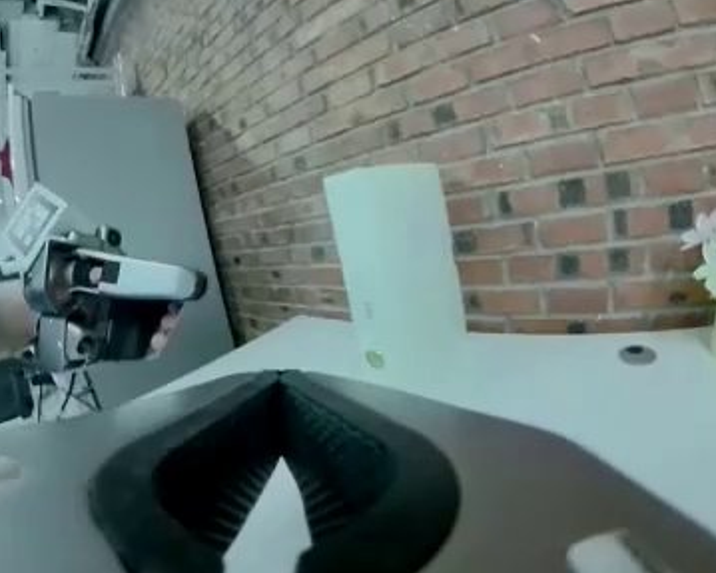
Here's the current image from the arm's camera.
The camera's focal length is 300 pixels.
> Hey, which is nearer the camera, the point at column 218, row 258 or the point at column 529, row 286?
point at column 529, row 286
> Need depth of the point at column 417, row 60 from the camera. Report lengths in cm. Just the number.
48.2
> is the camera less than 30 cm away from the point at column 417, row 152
no
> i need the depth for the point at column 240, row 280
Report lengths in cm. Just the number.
100.3
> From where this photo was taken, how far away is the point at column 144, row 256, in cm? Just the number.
73.2
